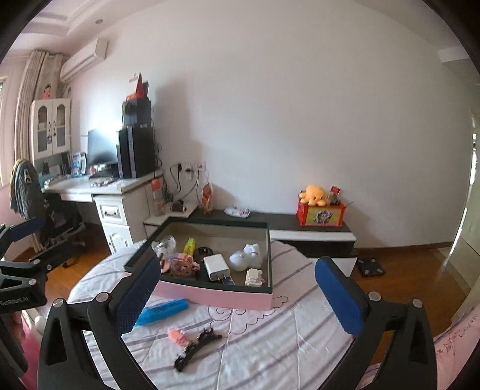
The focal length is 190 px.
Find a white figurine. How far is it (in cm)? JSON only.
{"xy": [245, 257], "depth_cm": 35.7}
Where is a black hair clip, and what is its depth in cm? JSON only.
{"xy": [196, 346], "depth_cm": 20.4}
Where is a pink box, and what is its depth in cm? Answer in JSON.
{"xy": [216, 295], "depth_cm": 27.8}
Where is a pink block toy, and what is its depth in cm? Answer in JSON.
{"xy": [181, 265], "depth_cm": 33.7}
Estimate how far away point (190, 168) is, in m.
1.396
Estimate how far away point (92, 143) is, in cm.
127.4
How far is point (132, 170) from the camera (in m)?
1.118
